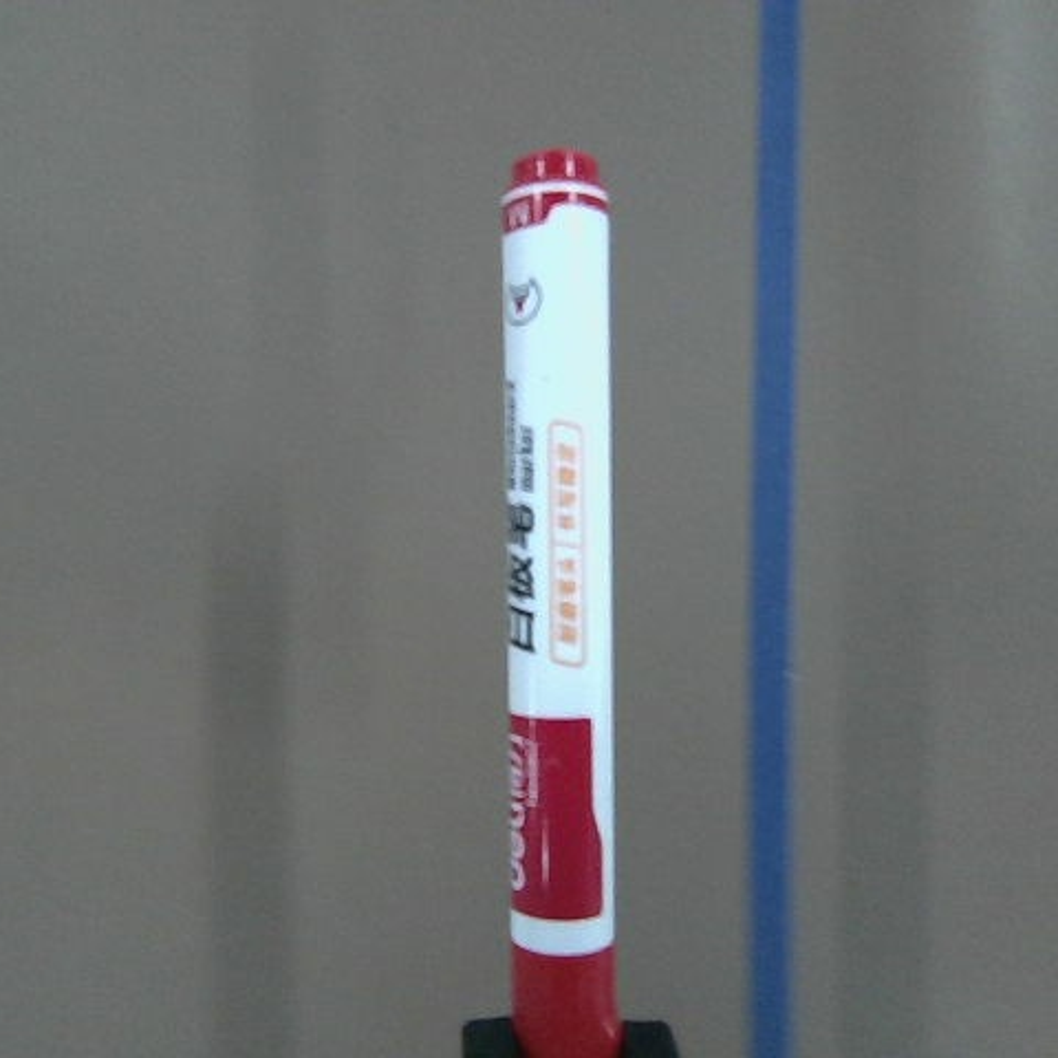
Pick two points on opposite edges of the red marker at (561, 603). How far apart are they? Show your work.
True size ≈ 1.3 cm
Edge pixels: (507, 605), (610, 603)
Size in the image = √((610 - 507)² + (605 - 603)²) = 103 px
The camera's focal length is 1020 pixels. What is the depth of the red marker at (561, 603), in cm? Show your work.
Distance from the camera = focal length × true size / size in the image = 1020 × 1.3 / 103 = 12.9 cm
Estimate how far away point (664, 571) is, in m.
0.250
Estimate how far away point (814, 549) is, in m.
0.252
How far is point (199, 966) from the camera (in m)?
0.242
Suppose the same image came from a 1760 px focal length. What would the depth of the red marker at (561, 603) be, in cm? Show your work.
Distance from the camera = focal length × true size / size in the image = 1760 × 1.3 / 103 = 22.2 cm
